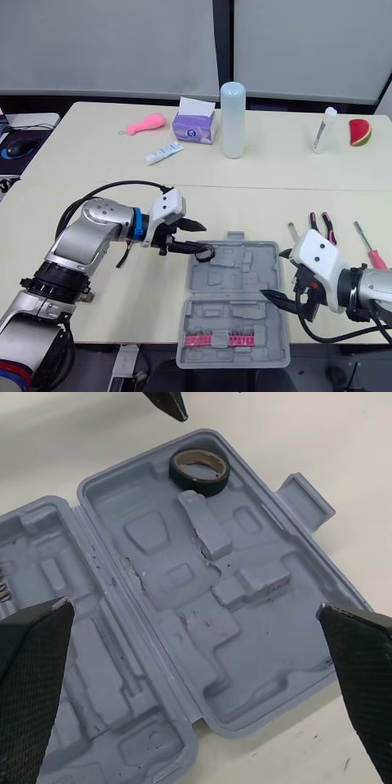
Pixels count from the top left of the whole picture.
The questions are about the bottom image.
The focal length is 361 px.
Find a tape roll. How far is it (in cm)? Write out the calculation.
Position in the image: (198, 481)
Edge pixels: (170, 462), (228, 479)
Span in pixels = √((228 - 170)² + (479 - 462)²) = 60 px
True span ≈ 4.5 cm
Distance = focal length · true span / span in pixels = 361 · 4.5 / 60 = 27.1 cm
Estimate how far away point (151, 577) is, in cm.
23.8
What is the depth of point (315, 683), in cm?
19.8
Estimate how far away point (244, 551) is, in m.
0.241
